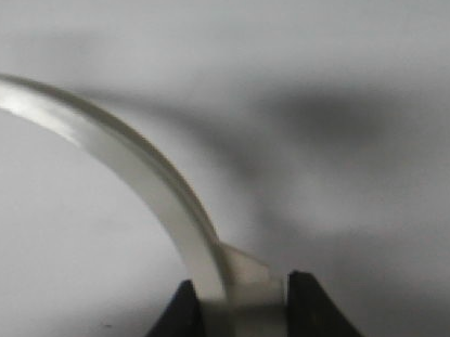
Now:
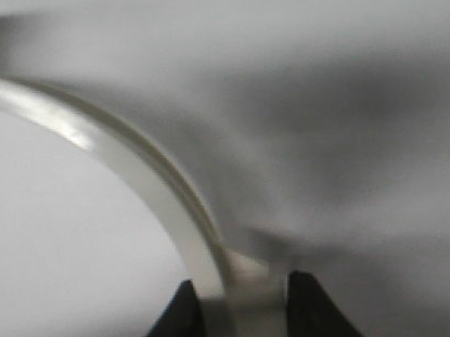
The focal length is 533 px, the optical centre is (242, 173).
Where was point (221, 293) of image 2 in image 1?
moved
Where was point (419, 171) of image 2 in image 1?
[287, 182]
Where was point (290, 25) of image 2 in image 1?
[185, 57]
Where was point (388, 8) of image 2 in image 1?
[265, 48]
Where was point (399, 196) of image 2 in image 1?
[270, 202]
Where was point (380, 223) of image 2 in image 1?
[254, 224]
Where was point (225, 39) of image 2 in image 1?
[130, 66]
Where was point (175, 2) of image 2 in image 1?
[89, 33]
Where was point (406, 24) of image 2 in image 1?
[279, 62]
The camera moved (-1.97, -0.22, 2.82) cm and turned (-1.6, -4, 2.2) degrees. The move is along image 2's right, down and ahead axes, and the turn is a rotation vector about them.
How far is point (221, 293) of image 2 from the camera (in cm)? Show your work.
In image 1: it moved, so can't triangulate
Depth: about 10.7 cm
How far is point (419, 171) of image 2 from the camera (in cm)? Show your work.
In image 1: (287, 182)
Lens distortion: small
Without the rotation = (287, 182) rotated by (1.6, 4, -2.2) degrees = (325, 165)
Shift in x = 325 - 419 = -94 px
Pixels from centre = 325 - 242 = 83 px
Depth = (focal length * move right - pixels from centre * move ahead) / shift = (533 * (-1.97) - 83 * 2.82) / (-94) = (-1050.01 - 234.06) / (-94) = -1284.07 / (-94) = 13.7 cm
